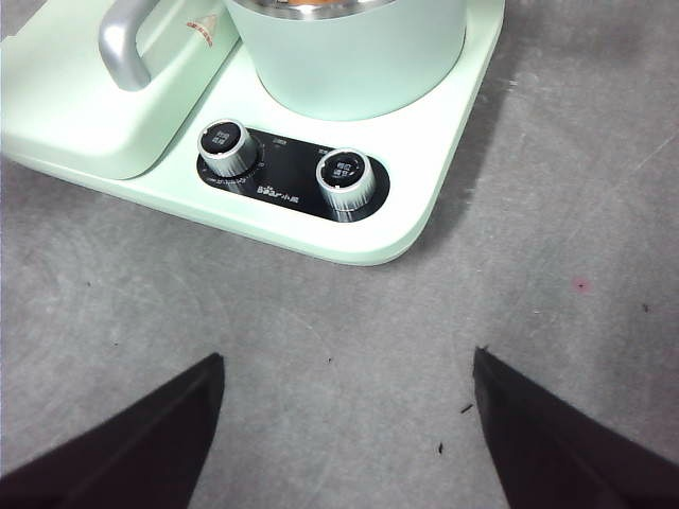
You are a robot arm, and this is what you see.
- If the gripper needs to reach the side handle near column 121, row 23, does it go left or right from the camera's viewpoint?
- Left
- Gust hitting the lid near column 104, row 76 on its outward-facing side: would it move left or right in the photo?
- Right
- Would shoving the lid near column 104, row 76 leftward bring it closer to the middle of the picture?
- No
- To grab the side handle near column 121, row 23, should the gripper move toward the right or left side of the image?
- Left
